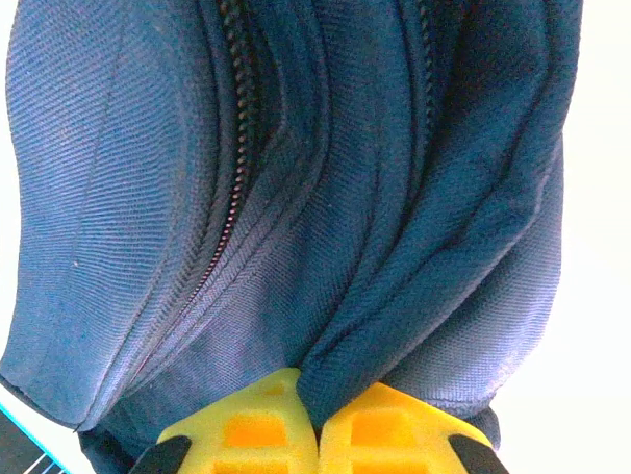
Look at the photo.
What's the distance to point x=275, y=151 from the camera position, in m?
0.083 m.

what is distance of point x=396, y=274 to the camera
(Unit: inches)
3.1 in.

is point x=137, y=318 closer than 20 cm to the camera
Yes.

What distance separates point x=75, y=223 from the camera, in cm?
9.8 cm.

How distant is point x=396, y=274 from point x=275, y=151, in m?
0.034 m.

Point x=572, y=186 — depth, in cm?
12.1 cm.

